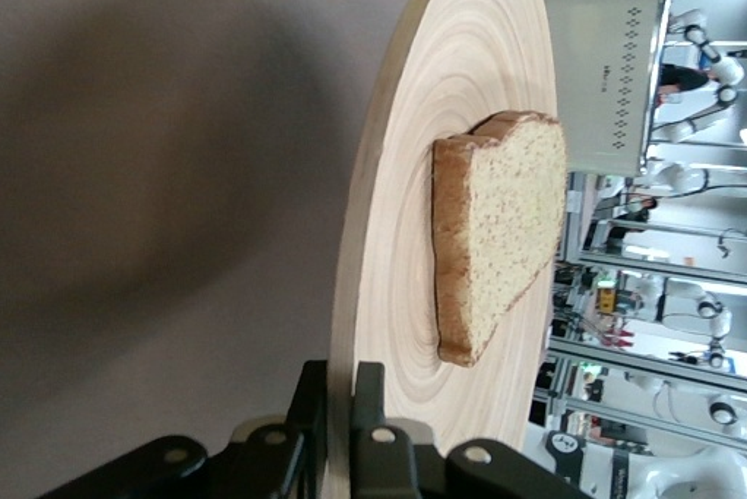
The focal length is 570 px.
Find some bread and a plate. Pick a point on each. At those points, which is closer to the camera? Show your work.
Bread: at (497, 231), depth ≈ 27.5 cm
Plate: at (410, 212), depth ≈ 22.7 cm
Compare the depths: 22.7 < 27.5
Answer: plate
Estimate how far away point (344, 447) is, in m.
0.144
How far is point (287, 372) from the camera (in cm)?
32.5
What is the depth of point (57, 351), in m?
0.190
